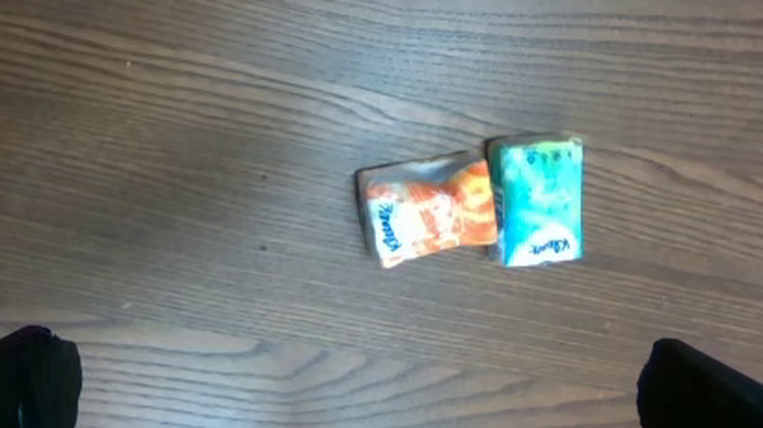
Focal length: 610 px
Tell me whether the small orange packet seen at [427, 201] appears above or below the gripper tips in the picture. Above.
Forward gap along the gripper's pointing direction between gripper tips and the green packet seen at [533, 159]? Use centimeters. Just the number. 24.1
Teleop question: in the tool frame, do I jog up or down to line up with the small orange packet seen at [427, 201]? down
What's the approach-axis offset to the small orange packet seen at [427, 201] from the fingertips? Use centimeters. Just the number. 22.3
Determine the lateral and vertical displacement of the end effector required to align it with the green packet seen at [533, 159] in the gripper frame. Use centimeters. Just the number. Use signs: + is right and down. (10.4, 8.6)
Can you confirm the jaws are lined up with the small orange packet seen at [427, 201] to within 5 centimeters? No.
